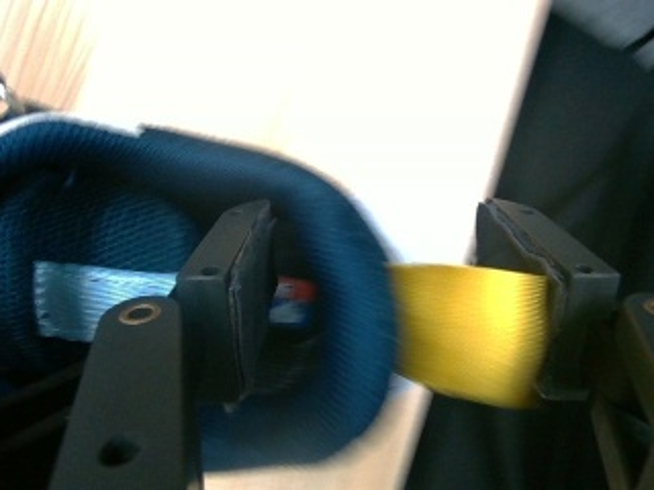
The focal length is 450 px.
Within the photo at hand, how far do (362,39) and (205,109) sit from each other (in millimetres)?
71

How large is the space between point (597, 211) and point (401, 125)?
0.488ft

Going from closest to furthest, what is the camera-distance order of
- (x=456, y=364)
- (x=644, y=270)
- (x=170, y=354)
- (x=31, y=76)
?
(x=170, y=354) → (x=456, y=364) → (x=31, y=76) → (x=644, y=270)

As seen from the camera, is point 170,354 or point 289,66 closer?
point 170,354

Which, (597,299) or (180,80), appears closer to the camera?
(597,299)

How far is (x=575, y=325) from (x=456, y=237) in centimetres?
10.3

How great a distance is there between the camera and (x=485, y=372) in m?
0.084

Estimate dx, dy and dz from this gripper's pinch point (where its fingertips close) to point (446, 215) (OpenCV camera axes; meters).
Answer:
(0.039, -0.007, 0.071)

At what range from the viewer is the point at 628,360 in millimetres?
66

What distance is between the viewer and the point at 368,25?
18.4cm

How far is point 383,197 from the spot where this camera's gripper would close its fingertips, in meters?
0.073

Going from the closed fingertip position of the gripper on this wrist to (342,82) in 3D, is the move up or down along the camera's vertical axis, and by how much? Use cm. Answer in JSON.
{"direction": "up", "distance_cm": 6.2}

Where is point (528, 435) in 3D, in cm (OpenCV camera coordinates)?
(10.5, 10.0, 22.6)

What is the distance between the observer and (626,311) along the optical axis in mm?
70

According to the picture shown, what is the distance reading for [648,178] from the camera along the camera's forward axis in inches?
9.78

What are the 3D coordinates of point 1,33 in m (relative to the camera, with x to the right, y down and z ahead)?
(-0.125, -0.082, 0.176)

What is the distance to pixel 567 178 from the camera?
0.820 ft

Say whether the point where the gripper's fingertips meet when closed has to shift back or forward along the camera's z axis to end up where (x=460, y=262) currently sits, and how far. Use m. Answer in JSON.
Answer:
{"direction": "forward", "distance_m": 0.069}

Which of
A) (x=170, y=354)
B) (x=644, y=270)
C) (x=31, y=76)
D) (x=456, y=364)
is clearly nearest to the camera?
(x=170, y=354)

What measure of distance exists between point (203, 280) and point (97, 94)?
13.5cm

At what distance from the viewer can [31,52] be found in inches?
6.92

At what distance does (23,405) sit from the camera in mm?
70

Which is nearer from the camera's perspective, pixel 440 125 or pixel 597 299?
pixel 597 299

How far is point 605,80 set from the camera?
25.7cm

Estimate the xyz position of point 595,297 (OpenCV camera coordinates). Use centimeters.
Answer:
(4.7, 0.9, 7.5)

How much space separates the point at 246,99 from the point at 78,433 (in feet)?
0.487
